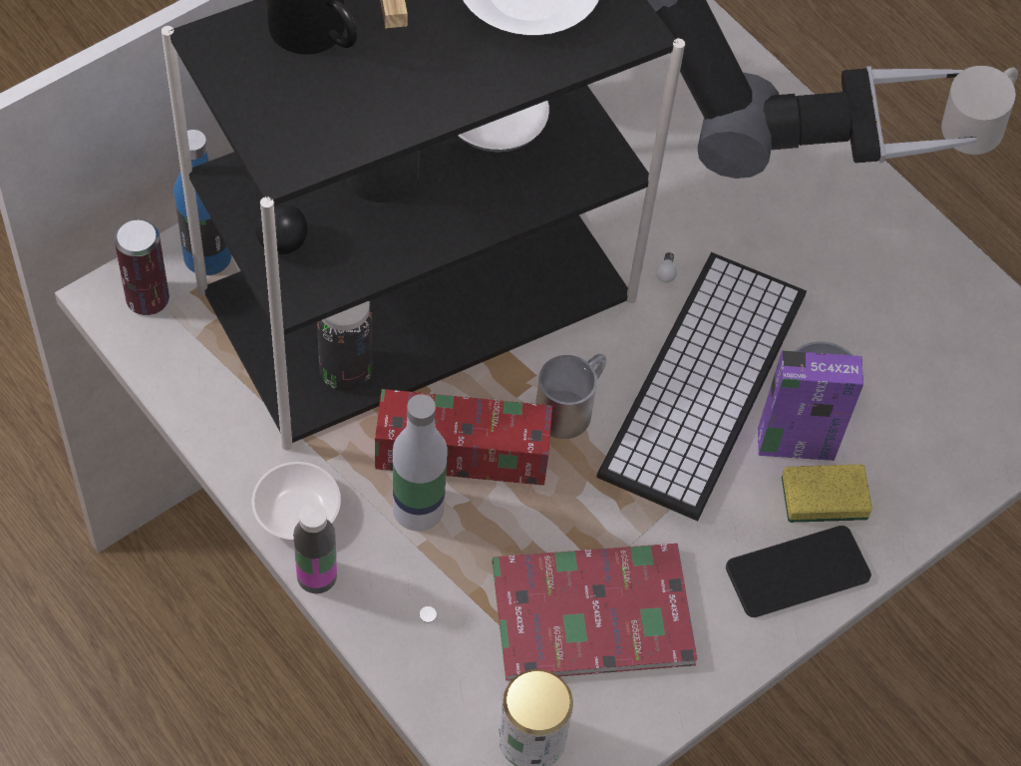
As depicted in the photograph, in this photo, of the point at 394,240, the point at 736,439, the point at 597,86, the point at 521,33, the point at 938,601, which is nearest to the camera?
the point at 521,33

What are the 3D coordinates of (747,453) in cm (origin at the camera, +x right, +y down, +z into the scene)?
(28.3, 8.4, 241.1)

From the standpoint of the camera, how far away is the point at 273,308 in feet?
6.97

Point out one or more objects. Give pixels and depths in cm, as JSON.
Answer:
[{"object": "can", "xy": [534, 718], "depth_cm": 210.2}, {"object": "box", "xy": [475, 436], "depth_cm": 231.7}]

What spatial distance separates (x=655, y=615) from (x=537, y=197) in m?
0.49

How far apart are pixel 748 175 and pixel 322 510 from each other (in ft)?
2.32

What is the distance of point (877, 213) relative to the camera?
8.561 ft

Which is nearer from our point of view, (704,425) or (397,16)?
(397,16)

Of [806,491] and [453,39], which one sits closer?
[453,39]

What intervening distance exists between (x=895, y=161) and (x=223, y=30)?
188.2 cm

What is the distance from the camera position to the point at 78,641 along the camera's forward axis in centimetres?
310.1

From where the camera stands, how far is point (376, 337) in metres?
2.46

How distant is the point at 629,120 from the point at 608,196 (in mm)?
402

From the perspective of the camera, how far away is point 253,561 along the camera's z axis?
10.463 feet

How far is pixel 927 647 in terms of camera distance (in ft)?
10.41

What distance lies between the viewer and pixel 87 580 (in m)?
3.16

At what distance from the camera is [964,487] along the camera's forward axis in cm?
240.3

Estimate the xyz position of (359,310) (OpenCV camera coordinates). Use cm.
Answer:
(-17.2, -8.2, 229.9)
